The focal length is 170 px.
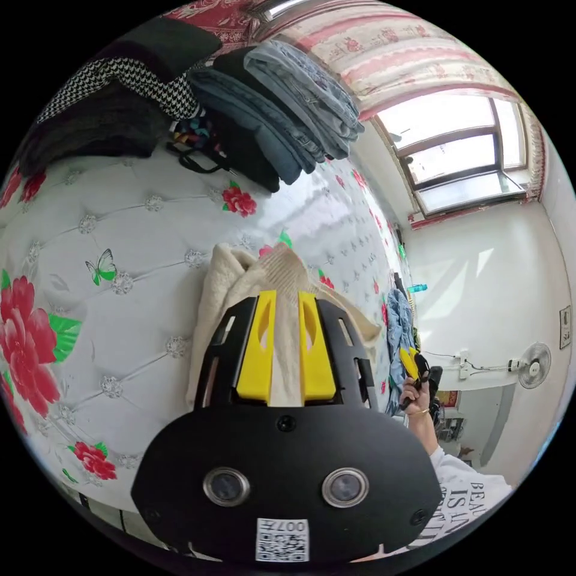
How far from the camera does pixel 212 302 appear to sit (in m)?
0.215

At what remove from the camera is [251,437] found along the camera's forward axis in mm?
42

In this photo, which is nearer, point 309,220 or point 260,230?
point 260,230

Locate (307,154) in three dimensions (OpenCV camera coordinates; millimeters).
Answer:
(40, -324, 315)

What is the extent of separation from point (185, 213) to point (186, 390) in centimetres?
30.2

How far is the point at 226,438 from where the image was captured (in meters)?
0.041

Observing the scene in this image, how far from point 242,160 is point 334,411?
1.509ft

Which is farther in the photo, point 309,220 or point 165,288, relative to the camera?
point 309,220

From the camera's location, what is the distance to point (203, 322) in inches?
8.59

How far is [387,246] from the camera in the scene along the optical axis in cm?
133.5

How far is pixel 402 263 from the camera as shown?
6.044 feet

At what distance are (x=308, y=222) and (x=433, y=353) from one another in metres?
2.198

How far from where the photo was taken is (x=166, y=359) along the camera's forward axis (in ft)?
0.661

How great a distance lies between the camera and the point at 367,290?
0.766 m

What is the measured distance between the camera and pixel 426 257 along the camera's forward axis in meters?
1.880

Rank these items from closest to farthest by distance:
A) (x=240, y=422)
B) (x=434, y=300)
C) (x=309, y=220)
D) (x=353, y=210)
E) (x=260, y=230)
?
(x=240, y=422), (x=260, y=230), (x=309, y=220), (x=353, y=210), (x=434, y=300)

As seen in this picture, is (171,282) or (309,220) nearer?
(171,282)

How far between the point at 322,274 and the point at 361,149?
5.255ft

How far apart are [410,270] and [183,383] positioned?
8.807ft

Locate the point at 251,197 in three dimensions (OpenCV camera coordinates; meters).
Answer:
(-0.095, -0.235, 0.372)

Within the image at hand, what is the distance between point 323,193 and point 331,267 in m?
0.350

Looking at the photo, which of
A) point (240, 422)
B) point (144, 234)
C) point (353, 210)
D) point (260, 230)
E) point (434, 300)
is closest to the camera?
point (240, 422)

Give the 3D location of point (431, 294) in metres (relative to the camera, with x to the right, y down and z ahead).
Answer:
(1.850, 0.007, 1.757)
